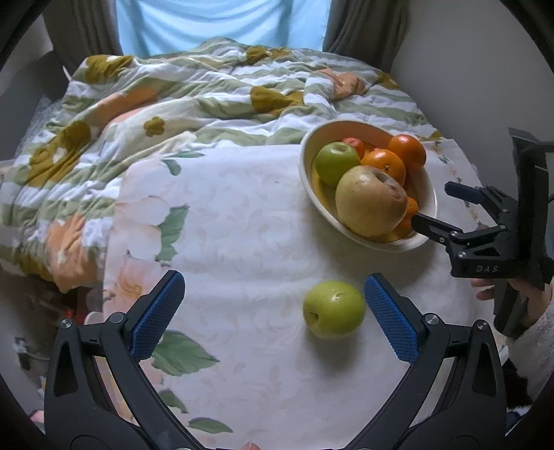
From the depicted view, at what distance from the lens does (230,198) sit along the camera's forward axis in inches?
9.39

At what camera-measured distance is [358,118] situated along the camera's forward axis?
2.178ft

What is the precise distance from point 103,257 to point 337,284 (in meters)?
0.496

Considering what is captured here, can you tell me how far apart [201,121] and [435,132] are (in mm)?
833

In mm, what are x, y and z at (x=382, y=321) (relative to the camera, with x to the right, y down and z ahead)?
(51, 53, 83)

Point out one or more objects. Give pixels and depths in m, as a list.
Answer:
- loose green apple [333, 309]: 0.144 m
- cream bowl [305, 163]: 0.236 m

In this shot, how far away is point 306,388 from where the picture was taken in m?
0.148

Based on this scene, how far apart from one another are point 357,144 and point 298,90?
532mm

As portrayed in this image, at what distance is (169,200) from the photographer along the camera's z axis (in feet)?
0.755

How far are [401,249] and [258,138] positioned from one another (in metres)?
0.454

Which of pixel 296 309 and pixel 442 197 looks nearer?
pixel 296 309

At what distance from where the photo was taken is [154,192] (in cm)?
23.3

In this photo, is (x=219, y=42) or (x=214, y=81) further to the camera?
(x=219, y=42)

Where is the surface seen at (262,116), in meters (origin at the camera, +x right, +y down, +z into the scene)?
(-0.040, -0.282, 0.584)

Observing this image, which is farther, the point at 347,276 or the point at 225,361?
the point at 347,276

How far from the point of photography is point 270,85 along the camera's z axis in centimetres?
69.1

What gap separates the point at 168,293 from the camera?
88 mm

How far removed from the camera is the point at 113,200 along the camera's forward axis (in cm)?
41.7
